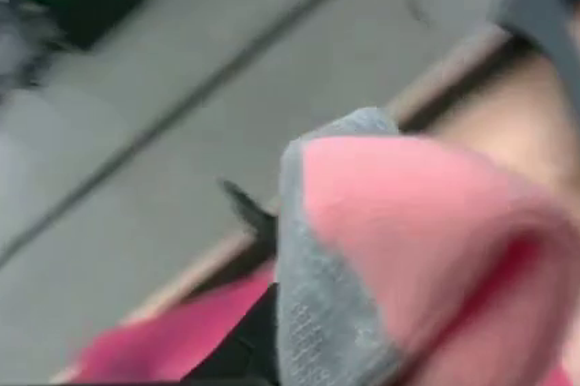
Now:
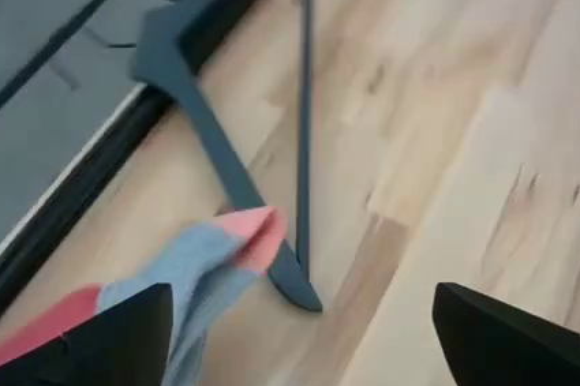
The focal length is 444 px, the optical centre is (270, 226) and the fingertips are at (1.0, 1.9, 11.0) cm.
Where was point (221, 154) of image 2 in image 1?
out of view
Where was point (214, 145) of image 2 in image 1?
out of view
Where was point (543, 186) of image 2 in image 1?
out of view
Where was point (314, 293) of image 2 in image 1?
out of view
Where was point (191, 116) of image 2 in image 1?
[559, 71]
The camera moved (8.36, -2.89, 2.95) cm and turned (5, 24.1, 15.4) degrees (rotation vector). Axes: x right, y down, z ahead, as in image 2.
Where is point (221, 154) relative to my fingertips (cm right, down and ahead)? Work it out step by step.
Same point in image 1: out of view, so can't triangulate
Depth by eye ≈ 32.3 cm
Right of the camera = (x - centre x) × depth / focal length = (221 - 270) × 32.3 / 444 = -3.6 cm
Down from the camera = (y - centre y) × depth / focal length = (154 - 226) × 32.3 / 444 = -5.2 cm
Offset = (right, down, depth) - fingertips = (-3.6, -5.2, 32.3) - (1.0, 1.9, 11.0) = (-4.6, -7.1, 21.3) cm
Would the fingertips close on that exact spot? no
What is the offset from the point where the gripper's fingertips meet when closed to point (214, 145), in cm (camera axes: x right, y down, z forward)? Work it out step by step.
Same point in image 1: out of view, so can't triangulate
Depth by eye ≈ 32.8 cm
Right of the camera = (x - centre x) × depth / focal length = (214 - 270) × 32.8 / 444 = -4.1 cm
Down from the camera = (y - centre y) × depth / focal length = (145 - 226) × 32.8 / 444 = -6.0 cm
Offset = (right, down, depth) - fingertips = (-4.1, -6.0, 32.8) - (1.0, 1.9, 11.0) = (-5.1, -7.9, 21.8) cm
Would the fingertips close on that exact spot? no
